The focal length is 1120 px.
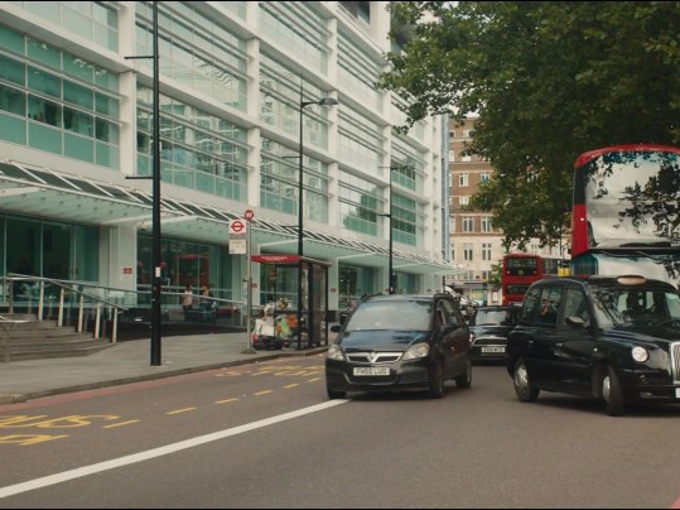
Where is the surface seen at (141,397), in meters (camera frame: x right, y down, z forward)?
(-2.97, 2.14, 17.16)

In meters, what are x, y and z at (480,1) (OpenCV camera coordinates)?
(1.00, -1.80, 7.93)

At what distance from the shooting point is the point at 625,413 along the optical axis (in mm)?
13411

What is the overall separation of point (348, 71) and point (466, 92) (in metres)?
42.1

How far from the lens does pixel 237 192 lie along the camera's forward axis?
50.6 metres

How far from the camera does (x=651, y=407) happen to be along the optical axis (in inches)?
556

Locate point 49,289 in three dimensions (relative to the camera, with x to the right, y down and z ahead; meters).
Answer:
(-7.29, 0.87, 28.94)

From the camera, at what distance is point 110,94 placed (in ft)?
130

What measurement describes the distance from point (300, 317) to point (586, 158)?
11505 millimetres

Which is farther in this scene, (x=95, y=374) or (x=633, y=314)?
(x=95, y=374)

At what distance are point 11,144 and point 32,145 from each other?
3.75 feet

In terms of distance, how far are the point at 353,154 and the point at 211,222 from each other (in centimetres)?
2808

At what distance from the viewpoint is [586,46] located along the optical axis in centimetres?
1206

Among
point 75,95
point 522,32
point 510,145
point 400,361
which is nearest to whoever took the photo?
point 400,361

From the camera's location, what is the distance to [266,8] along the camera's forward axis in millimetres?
54530

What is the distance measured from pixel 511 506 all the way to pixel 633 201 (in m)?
13.6

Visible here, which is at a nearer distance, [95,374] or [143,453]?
[143,453]

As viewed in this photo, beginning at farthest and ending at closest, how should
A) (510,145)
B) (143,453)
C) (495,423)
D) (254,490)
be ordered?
(510,145) > (495,423) > (143,453) > (254,490)

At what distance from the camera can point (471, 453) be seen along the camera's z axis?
394 inches

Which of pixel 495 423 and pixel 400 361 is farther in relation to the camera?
pixel 400 361

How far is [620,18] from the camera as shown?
327 inches

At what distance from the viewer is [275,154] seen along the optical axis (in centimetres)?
5519

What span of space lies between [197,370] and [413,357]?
8925 mm
